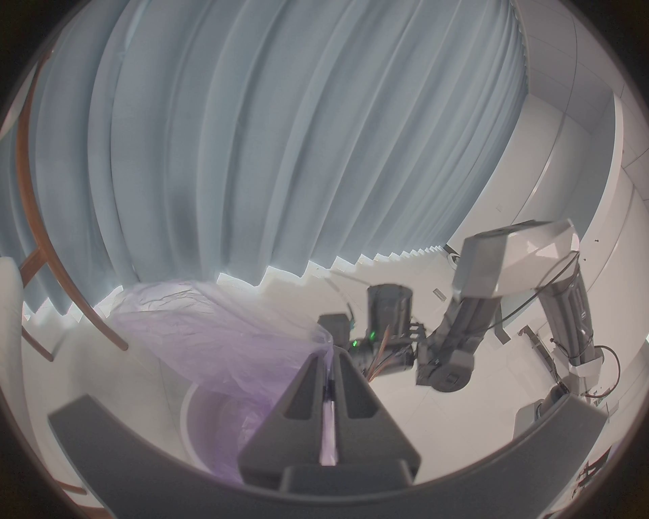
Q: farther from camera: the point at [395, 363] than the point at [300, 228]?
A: no
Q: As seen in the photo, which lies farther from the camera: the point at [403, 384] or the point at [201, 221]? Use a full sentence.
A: Of the point at [403, 384] and the point at [201, 221], the one with the larger depth is the point at [403, 384].
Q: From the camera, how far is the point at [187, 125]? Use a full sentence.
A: The distance from the camera to the point at [187, 125] is 0.242 meters.
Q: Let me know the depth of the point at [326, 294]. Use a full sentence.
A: From where the picture was taken, the point at [326, 294] is about 0.787 meters away.
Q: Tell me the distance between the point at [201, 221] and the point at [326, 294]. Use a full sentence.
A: The distance of the point at [201, 221] from the point at [326, 294] is about 0.580 meters.
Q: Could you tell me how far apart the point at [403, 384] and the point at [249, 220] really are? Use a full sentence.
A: distance from the point at [403, 384] to the point at [249, 220] is roughly 0.790 meters
